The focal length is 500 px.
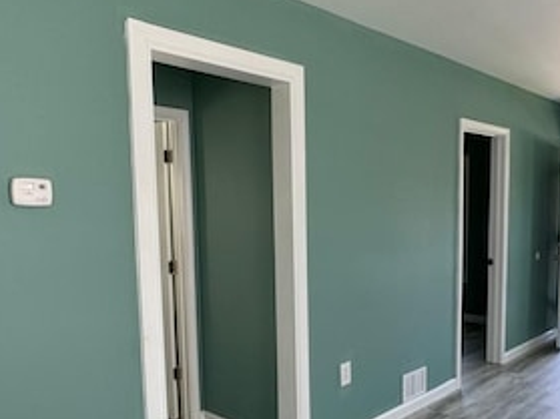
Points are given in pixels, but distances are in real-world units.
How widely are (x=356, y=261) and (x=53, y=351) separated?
182cm

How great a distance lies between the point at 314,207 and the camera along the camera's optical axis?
112 inches

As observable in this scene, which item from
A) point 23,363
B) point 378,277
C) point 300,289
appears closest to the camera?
point 23,363

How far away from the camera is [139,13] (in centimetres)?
215

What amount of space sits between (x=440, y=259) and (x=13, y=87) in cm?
300

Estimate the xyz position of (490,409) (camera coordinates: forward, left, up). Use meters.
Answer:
(3.52, -1.57, -1.50)

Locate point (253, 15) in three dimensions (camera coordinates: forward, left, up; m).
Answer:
(2.57, 0.12, 0.92)

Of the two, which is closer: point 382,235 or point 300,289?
point 300,289

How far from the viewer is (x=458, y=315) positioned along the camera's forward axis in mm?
3923

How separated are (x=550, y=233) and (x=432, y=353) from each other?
2597mm

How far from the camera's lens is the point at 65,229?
1906 mm

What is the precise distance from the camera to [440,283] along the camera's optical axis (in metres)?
3.77

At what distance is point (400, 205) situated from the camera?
339 centimetres

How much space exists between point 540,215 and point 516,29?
2.63m

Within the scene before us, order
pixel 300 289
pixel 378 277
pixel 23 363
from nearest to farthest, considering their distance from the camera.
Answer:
pixel 23 363 → pixel 300 289 → pixel 378 277

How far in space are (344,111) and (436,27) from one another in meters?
0.80

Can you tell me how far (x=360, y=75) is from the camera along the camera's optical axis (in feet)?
10.3

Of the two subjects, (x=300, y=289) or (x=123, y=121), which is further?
(x=300, y=289)

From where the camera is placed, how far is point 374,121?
10.5 feet

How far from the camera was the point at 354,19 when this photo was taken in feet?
10.0

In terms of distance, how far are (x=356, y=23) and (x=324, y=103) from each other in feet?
1.89

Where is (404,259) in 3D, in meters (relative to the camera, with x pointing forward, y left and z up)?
(3.43, -0.87, -0.37)

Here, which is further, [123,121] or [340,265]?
[340,265]
